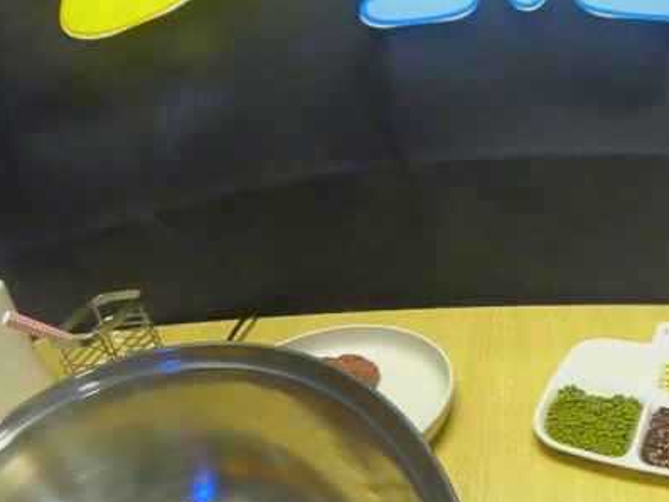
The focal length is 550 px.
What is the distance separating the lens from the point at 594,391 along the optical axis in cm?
36.8

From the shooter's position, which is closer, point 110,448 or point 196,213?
point 110,448

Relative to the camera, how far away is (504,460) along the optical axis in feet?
1.104

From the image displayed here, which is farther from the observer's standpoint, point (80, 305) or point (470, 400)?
point (80, 305)

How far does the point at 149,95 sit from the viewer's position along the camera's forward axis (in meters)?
0.607

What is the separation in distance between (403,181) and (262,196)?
16.0 centimetres

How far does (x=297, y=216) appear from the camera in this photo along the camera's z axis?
0.612 meters

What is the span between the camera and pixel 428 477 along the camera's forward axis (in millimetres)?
145

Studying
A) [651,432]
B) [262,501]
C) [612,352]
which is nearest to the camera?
[262,501]

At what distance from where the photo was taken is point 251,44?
0.561m

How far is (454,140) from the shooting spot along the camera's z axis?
539 millimetres

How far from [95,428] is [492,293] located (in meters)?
0.445

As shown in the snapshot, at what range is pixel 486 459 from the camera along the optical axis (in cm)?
34.3

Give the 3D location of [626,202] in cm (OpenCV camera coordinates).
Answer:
(29.0, -7.0, 50.2)

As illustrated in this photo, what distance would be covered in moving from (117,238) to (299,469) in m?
0.568

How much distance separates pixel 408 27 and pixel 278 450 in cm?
46.8

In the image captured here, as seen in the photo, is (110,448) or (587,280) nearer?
(110,448)

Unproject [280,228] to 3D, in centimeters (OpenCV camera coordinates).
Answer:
(-6.2, -3.1, 62.3)

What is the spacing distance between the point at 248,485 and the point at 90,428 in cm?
9.4

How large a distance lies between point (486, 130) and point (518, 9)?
0.151 m

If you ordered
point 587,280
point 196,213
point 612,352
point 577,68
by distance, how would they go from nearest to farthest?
point 612,352, point 577,68, point 587,280, point 196,213

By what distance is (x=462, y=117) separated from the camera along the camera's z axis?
0.529m

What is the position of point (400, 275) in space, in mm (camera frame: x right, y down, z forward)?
(73, 31, 600)
